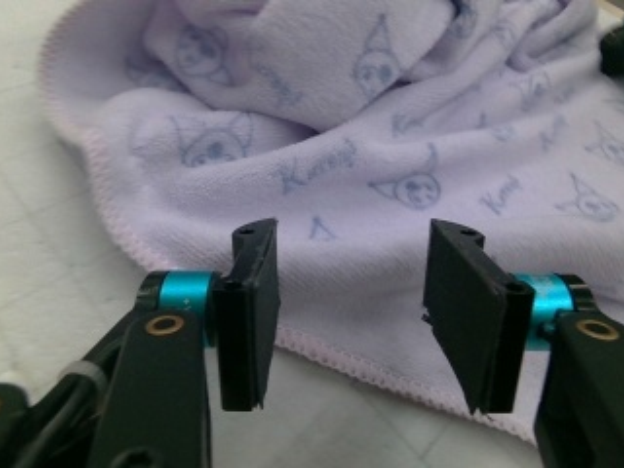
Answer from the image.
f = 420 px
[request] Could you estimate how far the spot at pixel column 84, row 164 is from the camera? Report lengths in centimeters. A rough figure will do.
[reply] 13 centimeters
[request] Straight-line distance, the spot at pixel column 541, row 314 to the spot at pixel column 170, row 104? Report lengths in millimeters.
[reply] 123 millimeters
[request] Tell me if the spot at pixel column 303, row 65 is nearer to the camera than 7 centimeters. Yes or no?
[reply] no
